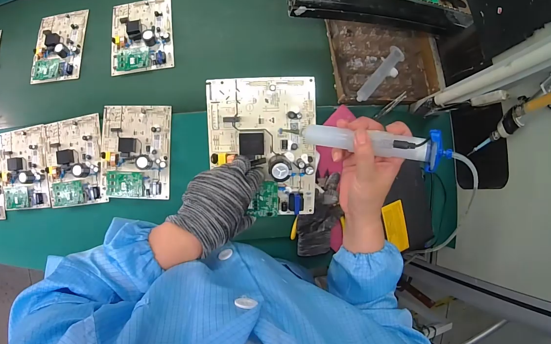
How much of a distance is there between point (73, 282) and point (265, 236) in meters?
0.384

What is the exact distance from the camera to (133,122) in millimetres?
556

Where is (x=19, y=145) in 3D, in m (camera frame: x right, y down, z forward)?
(-0.579, -0.048, 0.502)

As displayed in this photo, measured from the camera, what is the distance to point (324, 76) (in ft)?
2.124

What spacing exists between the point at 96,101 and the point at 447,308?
6.952ft

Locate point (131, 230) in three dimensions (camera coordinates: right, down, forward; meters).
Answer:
(-0.162, 0.070, 0.312)

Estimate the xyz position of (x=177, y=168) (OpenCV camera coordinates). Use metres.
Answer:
(-0.195, -0.007, 0.580)

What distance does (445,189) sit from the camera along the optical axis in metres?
0.646

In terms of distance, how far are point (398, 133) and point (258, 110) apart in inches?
7.32

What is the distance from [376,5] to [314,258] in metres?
0.520

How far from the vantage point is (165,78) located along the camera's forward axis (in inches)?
23.33

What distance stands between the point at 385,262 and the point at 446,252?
0.436 m

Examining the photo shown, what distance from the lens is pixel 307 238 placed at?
597mm

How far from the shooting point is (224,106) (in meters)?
0.393

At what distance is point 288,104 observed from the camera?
39.6cm

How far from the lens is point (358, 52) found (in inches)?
24.93

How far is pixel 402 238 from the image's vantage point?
592 millimetres

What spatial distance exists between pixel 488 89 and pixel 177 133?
0.619m
